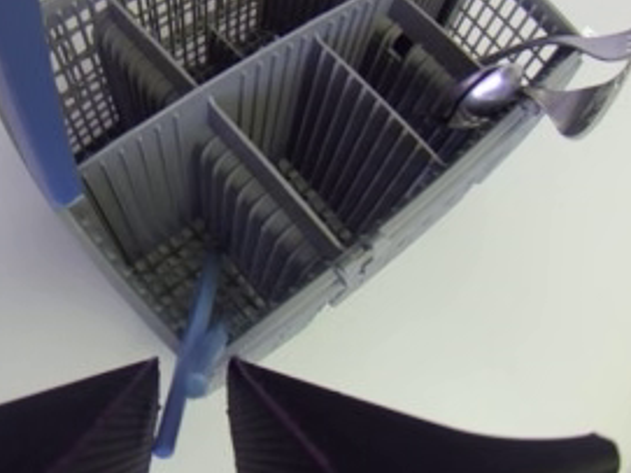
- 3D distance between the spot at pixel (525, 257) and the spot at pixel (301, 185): 14 cm
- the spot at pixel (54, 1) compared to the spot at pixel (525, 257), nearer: The spot at pixel (54, 1)
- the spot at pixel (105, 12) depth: 19 cm
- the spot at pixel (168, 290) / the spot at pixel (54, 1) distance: 15 cm
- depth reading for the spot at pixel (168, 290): 25 cm
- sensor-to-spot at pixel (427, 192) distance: 17 cm
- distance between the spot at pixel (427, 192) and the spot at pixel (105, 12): 14 cm
